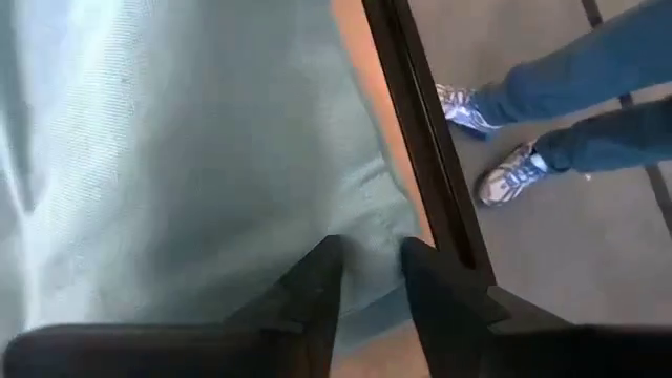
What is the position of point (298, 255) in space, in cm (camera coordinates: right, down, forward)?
(-1.2, 1.8, 10.0)

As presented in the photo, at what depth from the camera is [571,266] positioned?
3.299 ft

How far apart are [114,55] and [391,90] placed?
82 millimetres

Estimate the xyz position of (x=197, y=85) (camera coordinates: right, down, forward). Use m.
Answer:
(-0.040, -0.031, 0.097)

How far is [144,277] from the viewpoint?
0.088 meters

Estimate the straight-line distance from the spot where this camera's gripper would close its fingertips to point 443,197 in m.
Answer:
0.031

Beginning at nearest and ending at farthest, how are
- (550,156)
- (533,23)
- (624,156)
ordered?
1. (624,156)
2. (550,156)
3. (533,23)

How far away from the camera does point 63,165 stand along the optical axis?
3.53 inches

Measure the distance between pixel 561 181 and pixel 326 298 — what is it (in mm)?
1188

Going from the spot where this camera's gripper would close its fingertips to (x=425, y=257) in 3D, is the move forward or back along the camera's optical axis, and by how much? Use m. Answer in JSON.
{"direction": "back", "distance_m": 0.023}

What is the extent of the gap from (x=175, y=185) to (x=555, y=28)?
138.4 cm

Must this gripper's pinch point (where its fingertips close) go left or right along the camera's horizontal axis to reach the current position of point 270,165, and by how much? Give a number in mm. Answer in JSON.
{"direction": "left", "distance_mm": 30}

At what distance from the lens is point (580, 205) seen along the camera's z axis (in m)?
1.046

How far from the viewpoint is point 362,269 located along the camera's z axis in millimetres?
100

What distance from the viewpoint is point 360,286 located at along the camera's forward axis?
0.100 metres

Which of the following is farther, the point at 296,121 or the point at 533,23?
the point at 533,23

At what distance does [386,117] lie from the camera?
114 mm

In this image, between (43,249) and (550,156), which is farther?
(550,156)

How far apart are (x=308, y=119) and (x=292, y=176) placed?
0.019 m

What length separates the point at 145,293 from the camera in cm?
8.8

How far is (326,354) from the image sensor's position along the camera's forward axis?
0.073 m

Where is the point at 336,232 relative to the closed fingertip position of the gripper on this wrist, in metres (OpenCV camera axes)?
(-0.011, -0.007, -0.008)

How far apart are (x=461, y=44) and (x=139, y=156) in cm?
109.0

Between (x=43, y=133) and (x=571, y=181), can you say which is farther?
(x=571, y=181)

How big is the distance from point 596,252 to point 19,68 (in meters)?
1.314

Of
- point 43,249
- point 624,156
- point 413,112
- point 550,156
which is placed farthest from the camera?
point 550,156

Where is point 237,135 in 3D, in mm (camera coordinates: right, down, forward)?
(-30, -17, 100)
